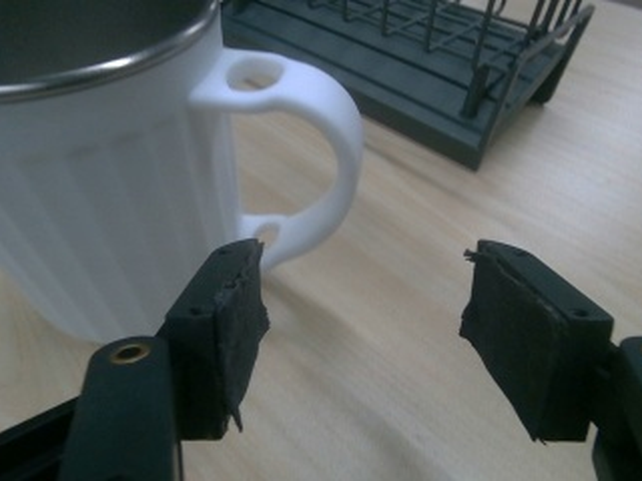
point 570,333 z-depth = 7 cm.
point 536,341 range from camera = 7 cm.
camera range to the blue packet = Not found.
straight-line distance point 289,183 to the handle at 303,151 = 3 cm.
